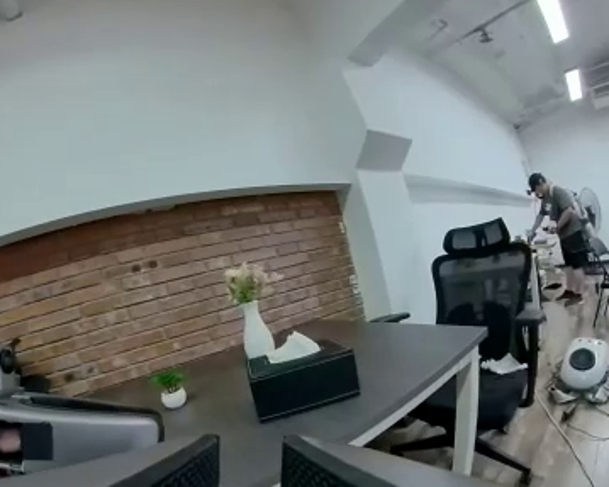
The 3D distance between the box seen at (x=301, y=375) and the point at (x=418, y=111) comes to 242.1 centimeters.
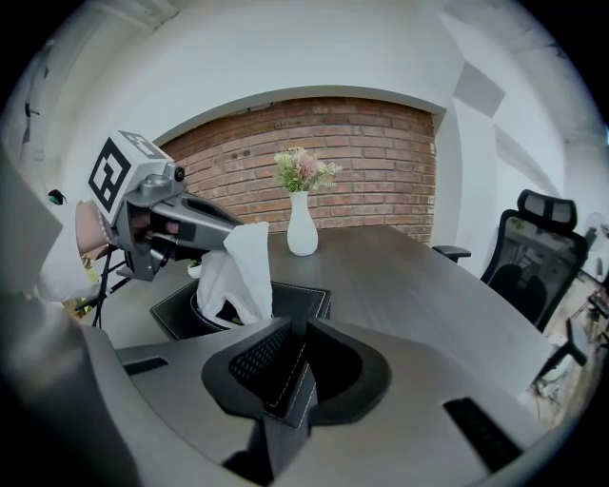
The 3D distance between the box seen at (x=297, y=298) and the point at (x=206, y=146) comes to 91.9 centimeters.
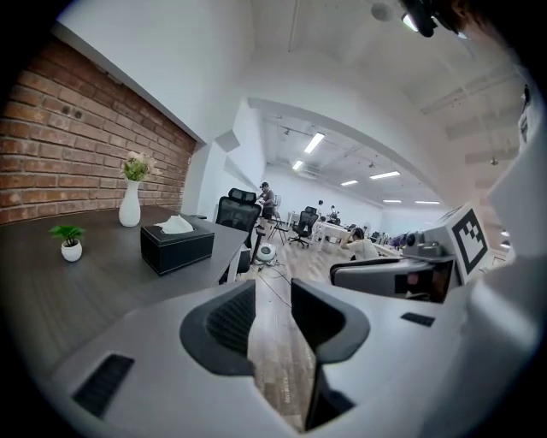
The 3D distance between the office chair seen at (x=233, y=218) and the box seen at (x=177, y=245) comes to 118.7 centimeters.
